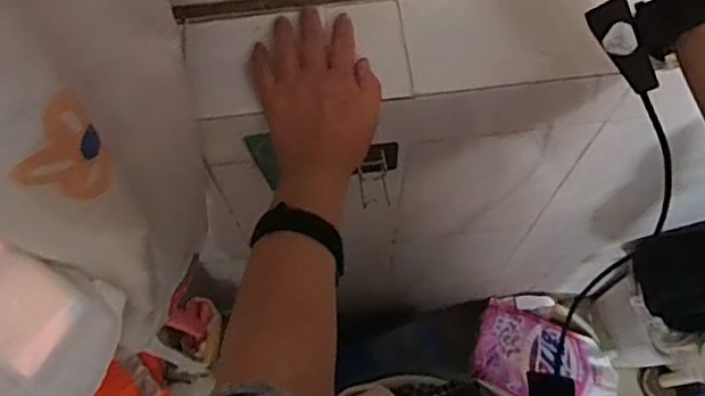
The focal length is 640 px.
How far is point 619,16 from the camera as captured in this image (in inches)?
17.99

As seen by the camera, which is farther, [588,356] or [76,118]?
[588,356]

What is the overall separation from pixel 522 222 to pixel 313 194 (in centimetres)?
48.8

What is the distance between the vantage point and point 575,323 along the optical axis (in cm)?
135.1

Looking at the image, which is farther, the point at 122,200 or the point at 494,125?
the point at 494,125

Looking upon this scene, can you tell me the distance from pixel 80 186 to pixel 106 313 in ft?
0.575

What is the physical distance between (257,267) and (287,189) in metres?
0.092

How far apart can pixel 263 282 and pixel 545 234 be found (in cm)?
68.8

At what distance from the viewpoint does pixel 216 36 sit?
23.22 inches

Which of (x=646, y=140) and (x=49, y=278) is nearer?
(x=49, y=278)

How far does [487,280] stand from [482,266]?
63 mm

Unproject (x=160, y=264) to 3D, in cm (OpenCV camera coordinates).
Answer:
(-16.6, 5.8, 55.3)

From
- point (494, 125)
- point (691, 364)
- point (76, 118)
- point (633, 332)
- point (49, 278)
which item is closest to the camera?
point (76, 118)

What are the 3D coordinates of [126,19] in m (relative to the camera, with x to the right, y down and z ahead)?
(-0.148, -0.116, 0.419)

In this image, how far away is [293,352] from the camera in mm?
408

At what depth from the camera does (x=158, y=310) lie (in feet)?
1.878

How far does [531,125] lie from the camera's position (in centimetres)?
65.8

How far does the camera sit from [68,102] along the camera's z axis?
33.8 centimetres

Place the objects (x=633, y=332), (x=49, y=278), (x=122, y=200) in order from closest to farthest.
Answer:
(x=122, y=200)
(x=49, y=278)
(x=633, y=332)

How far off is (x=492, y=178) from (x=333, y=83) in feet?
0.959

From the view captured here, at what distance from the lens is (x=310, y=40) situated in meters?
0.559

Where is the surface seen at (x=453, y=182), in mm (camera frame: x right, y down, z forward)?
(118, -18, 756)

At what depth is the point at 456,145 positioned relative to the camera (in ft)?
2.265
